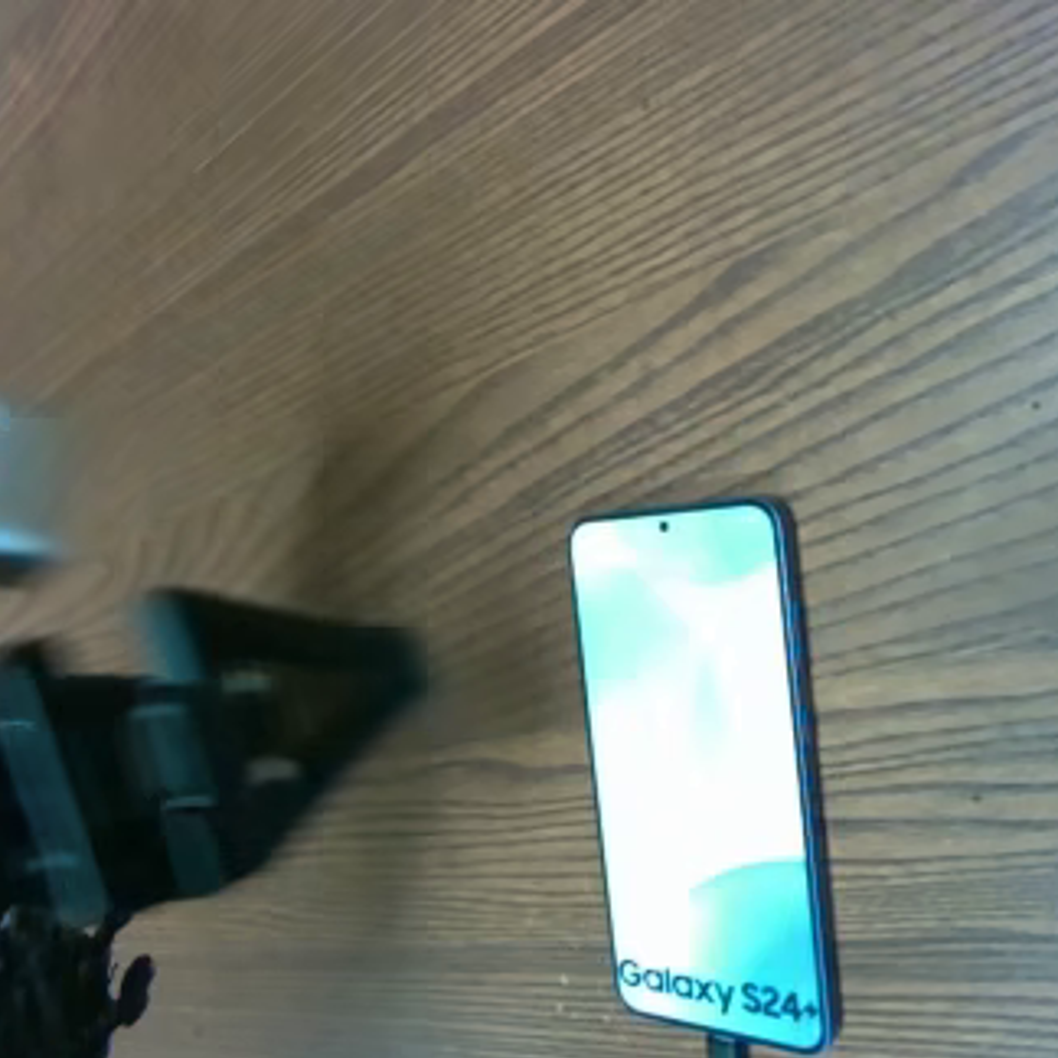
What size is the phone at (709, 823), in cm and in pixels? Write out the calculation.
Physical size ~ 15.7 cm
Opposite edges: (678, 509), (731, 1035)
Size in pixels = sqrt((731 - 678)**2 + (1035 - 509)**2) = 529 px
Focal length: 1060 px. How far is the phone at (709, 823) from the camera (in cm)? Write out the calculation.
Distance = focal length * physical size / size in pixels = 1060 * 15.7 / 529 = 31.5 cm
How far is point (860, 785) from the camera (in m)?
0.293
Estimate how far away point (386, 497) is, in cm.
39.1
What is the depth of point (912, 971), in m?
0.290
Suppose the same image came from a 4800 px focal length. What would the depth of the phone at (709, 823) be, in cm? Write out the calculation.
Distance = focal length * physical size / size in pixels = 4800 * 15.7 / 529 = 142.5 cm
